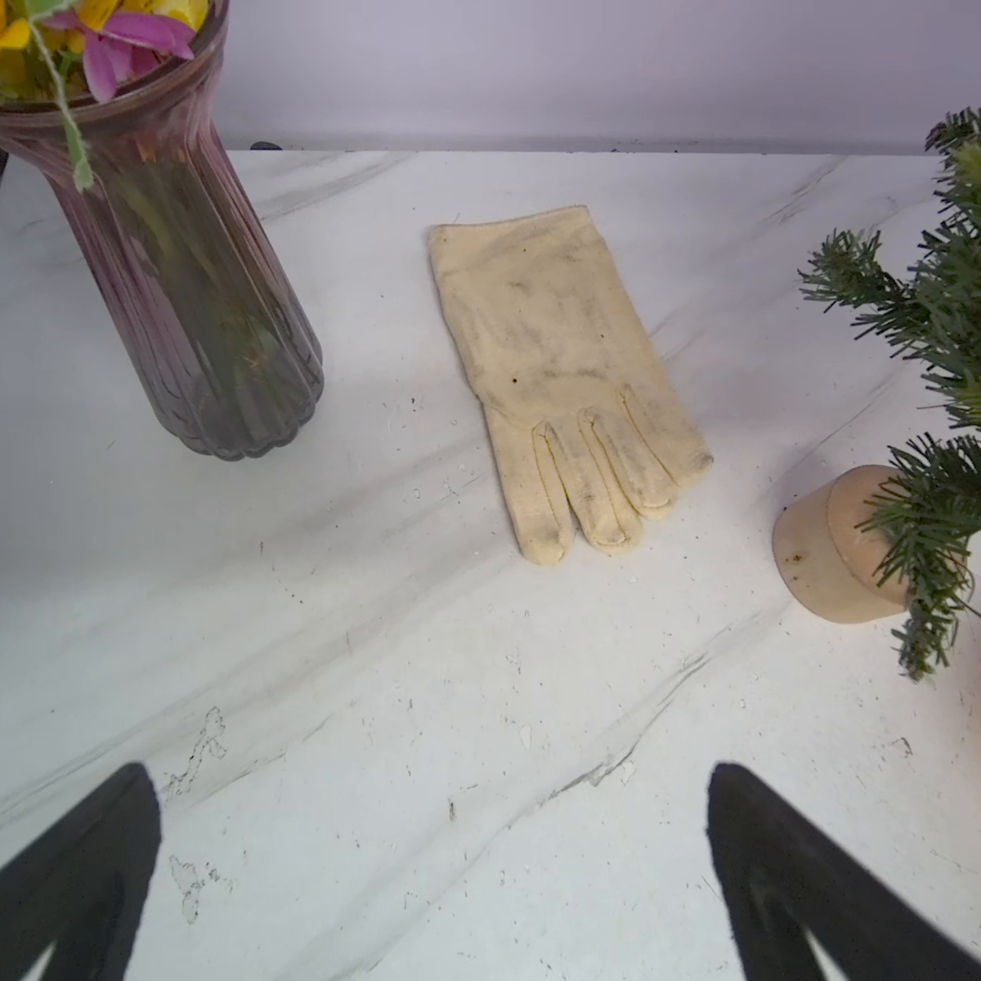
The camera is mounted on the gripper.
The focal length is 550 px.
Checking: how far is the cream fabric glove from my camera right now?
approx. 35.5 centimetres

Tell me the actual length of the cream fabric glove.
approx. 24.7 centimetres

